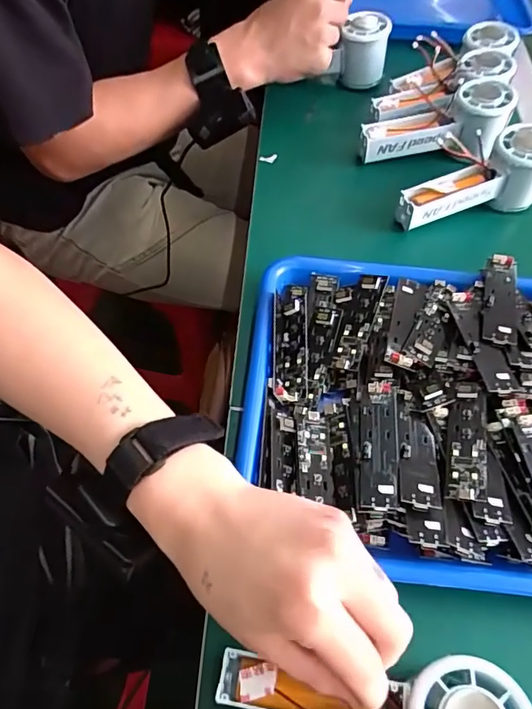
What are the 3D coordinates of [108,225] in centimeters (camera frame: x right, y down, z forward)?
(-21.9, -17.6, 69.9)

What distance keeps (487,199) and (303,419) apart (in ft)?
1.009

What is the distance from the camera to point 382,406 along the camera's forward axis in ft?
1.112

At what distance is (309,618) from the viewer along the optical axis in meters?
0.196

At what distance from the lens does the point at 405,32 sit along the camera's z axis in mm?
665

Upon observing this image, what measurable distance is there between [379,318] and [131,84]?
14.72 inches

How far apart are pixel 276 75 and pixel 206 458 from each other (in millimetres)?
455

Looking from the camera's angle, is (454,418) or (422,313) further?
(422,313)

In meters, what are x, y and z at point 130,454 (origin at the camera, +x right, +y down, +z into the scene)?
(-0.071, 0.053, 0.255)

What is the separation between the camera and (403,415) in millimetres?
340

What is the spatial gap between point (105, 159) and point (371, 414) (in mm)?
414

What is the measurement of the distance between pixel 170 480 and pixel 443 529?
0.530 feet

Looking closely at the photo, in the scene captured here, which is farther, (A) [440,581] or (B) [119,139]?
(B) [119,139]

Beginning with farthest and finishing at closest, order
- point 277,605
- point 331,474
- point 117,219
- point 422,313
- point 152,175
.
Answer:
1. point 152,175
2. point 117,219
3. point 422,313
4. point 331,474
5. point 277,605

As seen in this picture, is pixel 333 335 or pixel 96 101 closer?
pixel 333 335

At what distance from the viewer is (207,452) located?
0.277 metres

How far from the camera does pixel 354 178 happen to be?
0.560 m

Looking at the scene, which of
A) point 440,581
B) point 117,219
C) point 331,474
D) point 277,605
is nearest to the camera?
point 277,605

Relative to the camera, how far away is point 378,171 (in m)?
0.547

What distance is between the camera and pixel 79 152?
21.35 inches

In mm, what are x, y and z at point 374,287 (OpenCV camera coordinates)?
(87, -52, 400)

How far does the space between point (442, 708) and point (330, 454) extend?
155 millimetres

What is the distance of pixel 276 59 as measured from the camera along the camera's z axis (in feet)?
1.744
